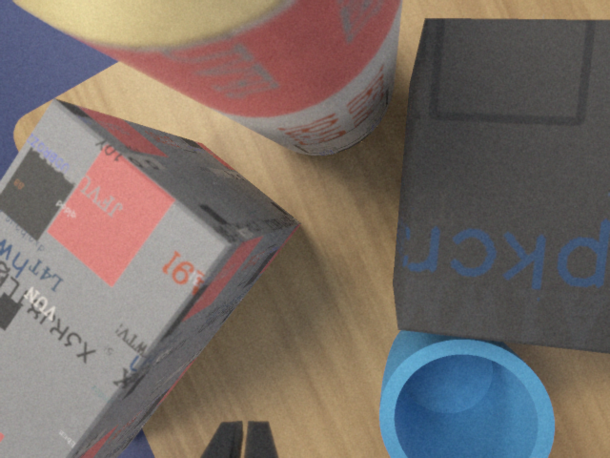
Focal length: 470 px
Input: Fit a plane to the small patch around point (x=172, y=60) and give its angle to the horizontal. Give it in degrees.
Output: 90°
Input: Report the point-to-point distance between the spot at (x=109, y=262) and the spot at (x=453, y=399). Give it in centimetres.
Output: 13.0cm
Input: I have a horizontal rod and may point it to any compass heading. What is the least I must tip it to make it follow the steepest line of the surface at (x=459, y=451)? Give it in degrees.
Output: 86°
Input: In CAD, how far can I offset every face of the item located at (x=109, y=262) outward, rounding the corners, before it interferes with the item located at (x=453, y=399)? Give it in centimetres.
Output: 5.1cm
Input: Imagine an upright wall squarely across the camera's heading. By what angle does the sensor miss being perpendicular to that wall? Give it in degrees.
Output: 10°
